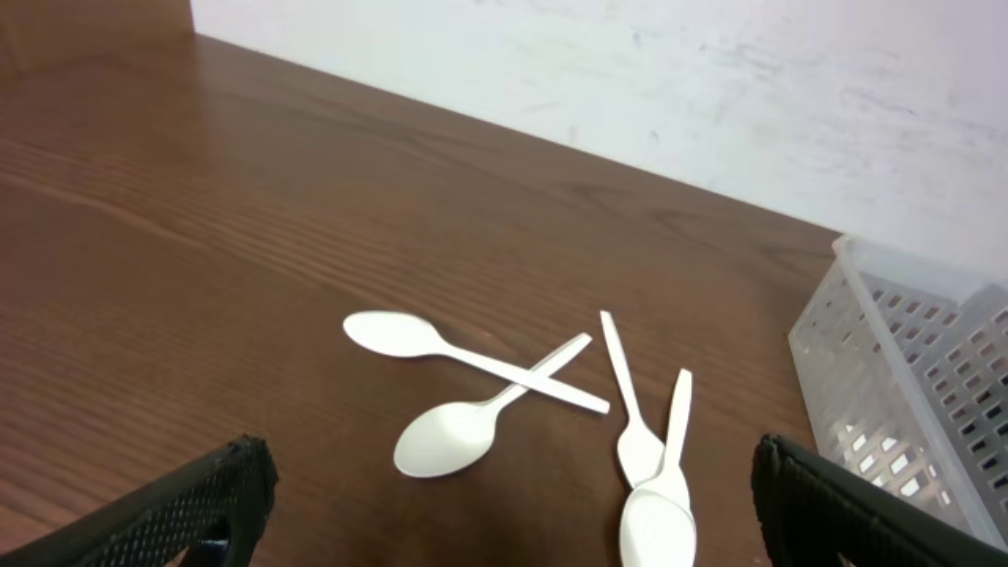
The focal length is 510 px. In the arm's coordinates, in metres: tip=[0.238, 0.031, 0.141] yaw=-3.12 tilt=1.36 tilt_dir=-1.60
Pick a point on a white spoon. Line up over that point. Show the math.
White spoon: at (446, 440)
Spot straight below the gripper: below the picture
Offset right in the picture: about 0.000 m
Offset up in the picture: about 0.099 m
Picture right, in the arm's axes = (cos(yaw), sin(yaw)) = (cos(-3.12), sin(-3.12)) = (-1.000, -0.022)
Picture up, in the arm's axes = (-sin(yaw), cos(yaw)) = (0.022, -1.000)
Move = offset right * picture right + offset up * picture up = 0.000 * (-1.000, -0.022) + 0.099 * (0.022, -1.000) = (0.002, -0.099) m
Target = tip + move = (0.238, 0.031) + (0.002, -0.099) = (0.240, -0.068) m
Length of the move = sqrt(0.002^2 + (-0.099)^2) = 0.099 m
Lined up before moving (within 0.02 m)? 0.099 >= 0.02, so no
